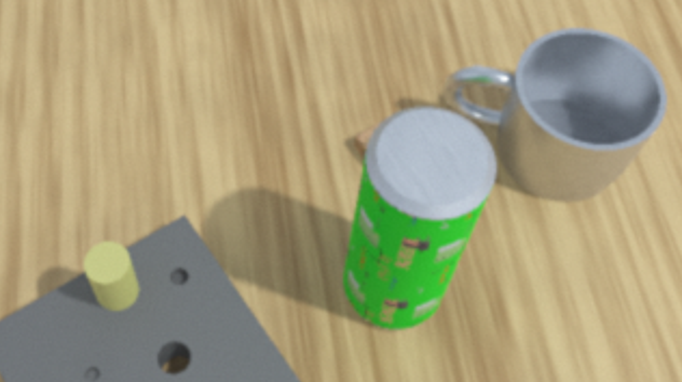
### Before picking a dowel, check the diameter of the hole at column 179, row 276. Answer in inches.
0.4 inches.

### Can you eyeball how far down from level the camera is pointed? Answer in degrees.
61 degrees.

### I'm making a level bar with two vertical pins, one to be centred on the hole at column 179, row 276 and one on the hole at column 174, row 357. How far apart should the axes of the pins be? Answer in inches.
1.7 inches.

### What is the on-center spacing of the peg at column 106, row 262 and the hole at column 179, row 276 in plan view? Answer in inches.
1.2 inches.

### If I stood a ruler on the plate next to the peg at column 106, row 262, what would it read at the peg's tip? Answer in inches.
1.4 inches.

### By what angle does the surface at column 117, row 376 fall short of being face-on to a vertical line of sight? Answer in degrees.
0 degrees.

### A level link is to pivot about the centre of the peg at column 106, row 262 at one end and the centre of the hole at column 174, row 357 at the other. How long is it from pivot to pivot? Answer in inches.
1.8 inches.

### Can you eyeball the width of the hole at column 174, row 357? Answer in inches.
0.6 inches.

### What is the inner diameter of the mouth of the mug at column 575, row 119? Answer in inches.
2.8 inches.

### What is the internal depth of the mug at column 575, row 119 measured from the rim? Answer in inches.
2.3 inches.

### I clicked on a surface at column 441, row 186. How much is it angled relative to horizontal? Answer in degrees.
0 degrees.

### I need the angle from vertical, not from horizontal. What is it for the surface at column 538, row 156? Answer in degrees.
2 degrees.

